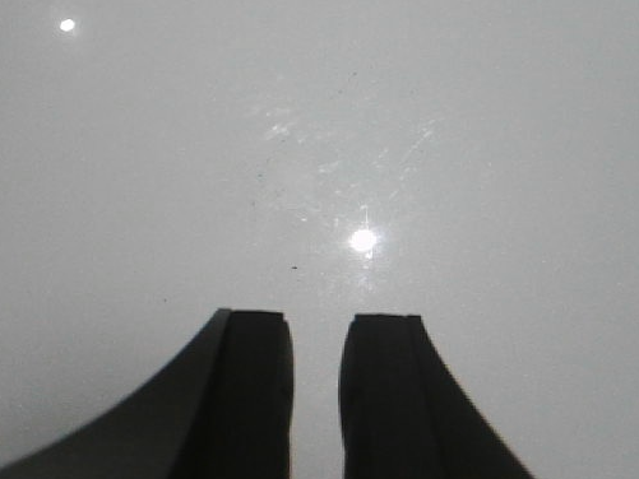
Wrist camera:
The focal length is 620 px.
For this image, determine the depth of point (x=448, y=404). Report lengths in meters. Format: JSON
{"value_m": 0.090}
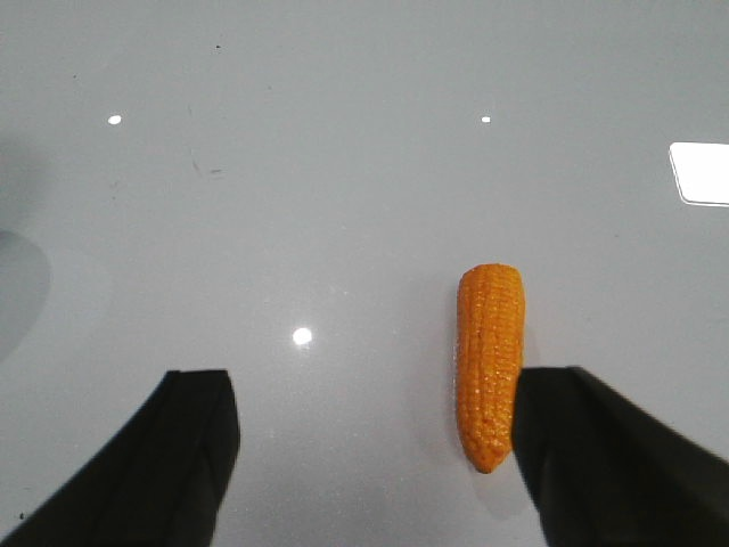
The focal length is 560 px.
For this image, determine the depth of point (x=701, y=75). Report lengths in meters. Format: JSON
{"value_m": 0.556}
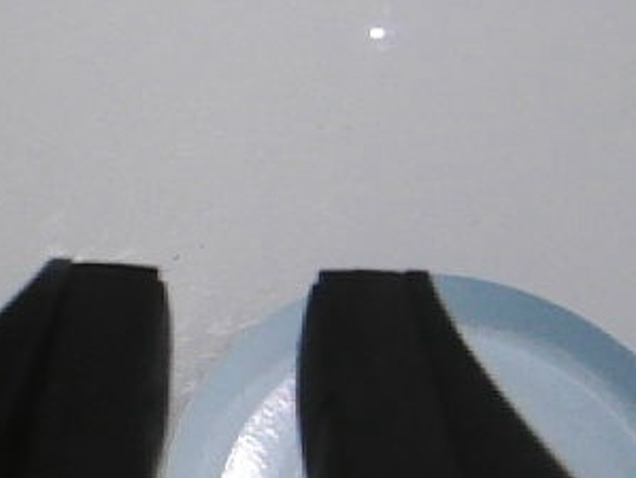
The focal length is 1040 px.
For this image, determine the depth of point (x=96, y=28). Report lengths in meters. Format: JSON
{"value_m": 0.583}
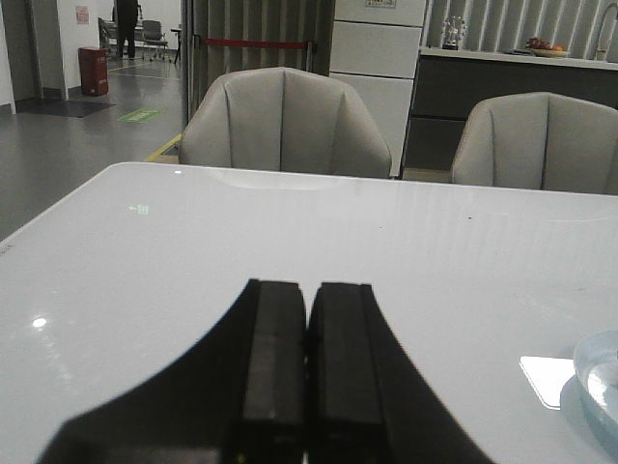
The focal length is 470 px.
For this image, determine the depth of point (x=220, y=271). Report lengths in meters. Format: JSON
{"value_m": 0.535}
